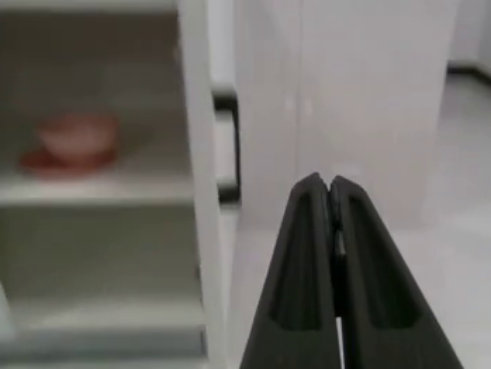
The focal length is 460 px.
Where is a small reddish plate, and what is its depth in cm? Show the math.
Location: (40, 162)
Opposite edges: (20, 163), (109, 163)
Span in pixels = 109 − 20 = 89 px
Real span ≈ 16.0 cm
Distance from the camera = focal length × real span / span in pixels = 460 × 16.0 / 89 = 82.7 cm
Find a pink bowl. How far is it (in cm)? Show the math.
Location: (65, 141)
Opposite edges: (40, 138), (116, 138)
Span in pixels = 116 − 40 = 76 px
Real span ≈ 12.4 cm
Distance from the camera = focal length × real span / span in pixels = 460 × 12.4 / 76 = 75.1 cm
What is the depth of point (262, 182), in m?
1.400
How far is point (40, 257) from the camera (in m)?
1.027
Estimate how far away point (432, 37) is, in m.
1.215
